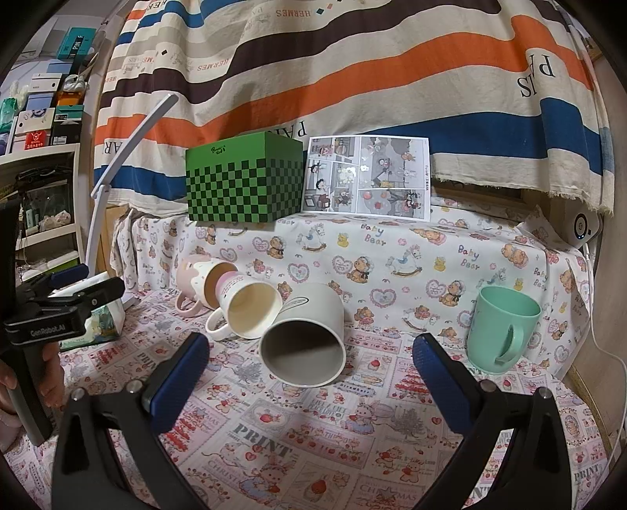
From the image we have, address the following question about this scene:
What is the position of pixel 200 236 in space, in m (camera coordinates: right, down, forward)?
(-0.204, -0.051, 0.407)

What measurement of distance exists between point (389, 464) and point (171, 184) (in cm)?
59.3

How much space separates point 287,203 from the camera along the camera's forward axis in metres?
0.381

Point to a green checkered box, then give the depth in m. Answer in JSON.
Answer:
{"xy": [243, 184], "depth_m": 0.327}

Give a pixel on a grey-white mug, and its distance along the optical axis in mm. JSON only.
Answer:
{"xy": [306, 334], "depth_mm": 310}

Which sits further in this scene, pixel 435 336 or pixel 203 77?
pixel 203 77

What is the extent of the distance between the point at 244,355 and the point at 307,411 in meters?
0.112

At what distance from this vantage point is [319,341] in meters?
0.296

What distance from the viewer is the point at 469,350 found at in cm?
24.5

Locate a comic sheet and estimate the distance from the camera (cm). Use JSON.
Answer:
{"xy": [368, 177], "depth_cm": 38.8}

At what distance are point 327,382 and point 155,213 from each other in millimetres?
495

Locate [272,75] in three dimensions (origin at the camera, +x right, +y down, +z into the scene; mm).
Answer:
(-72, -348, 337)

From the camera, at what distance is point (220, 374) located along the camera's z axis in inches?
9.12

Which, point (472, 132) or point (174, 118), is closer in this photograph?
point (472, 132)

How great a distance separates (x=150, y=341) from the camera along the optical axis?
0.885 feet

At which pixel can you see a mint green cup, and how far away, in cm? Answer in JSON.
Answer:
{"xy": [502, 328], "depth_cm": 19.2}

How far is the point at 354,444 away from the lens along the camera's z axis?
6.11 inches

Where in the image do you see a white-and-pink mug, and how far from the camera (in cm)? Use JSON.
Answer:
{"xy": [247, 306], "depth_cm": 34.5}

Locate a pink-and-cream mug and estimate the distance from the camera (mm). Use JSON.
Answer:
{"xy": [194, 281], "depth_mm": 344}

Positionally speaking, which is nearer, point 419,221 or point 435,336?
point 435,336

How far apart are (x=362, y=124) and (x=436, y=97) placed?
152 millimetres

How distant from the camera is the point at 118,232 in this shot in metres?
0.527

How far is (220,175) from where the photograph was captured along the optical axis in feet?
1.104
